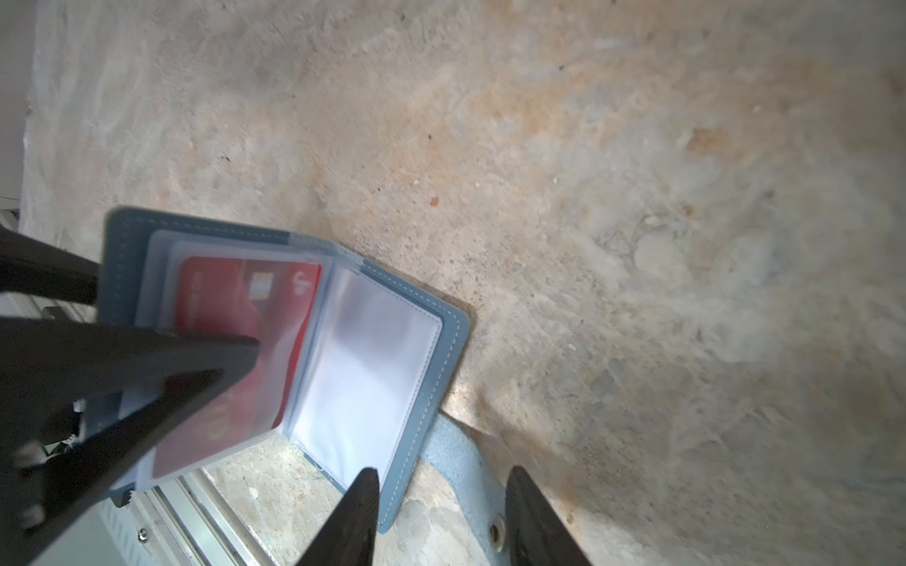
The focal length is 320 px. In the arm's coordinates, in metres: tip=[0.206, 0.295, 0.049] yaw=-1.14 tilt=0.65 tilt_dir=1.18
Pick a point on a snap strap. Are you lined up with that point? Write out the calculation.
Snap strap: pixel (466, 470)
Spot straight below the gripper: (473, 443)
Error right in the picture ≈ -0.002 m
Error up in the picture ≈ -0.009 m
Picture right, in the arm's axes = (cos(yaw), sin(yaw)) = (cos(-1.14), sin(-1.14)) = (0.418, -0.909)
Picture up, in the arm's axes = (-sin(yaw), cos(yaw)) = (0.909, 0.418)
Move = error right × picture right + error up × picture up = -0.002 × (0.418, -0.909) + (-0.009) × (0.909, 0.418) = (-0.009, -0.002) m
New position = tip + move = (0.206, 0.295) + (-0.009, -0.002) = (0.197, 0.293) m
Length of the move = √((-0.009)² + (-0.002)²) = 0.009 m
Lined up (within 0.02 m)? 0.009 < 0.02, so yes
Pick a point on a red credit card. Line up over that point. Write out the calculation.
Red credit card: pixel (246, 303)
Spot straight below the gripper: (473, 443)
Error right in the picture ≈ -0.074 m
Error up in the picture ≈ 0.052 m
Picture right, in the arm's axes = (cos(yaw), sin(yaw)) = (cos(-1.14), sin(-1.14)) = (0.418, -0.909)
Picture up, in the arm's axes = (-sin(yaw), cos(yaw)) = (0.909, 0.418)
Move = error right × picture right + error up × picture up = -0.074 × (0.418, -0.909) + 0.052 × (0.909, 0.418) = (0.016, 0.089) m
New position = tip + move = (0.206, 0.295) + (0.016, 0.089) = (0.222, 0.384) m
Length of the move = √(0.016² + 0.089²) = 0.090 m
Lined up before moving (within 0.02 m)? 0.090 ≥ 0.02, so no
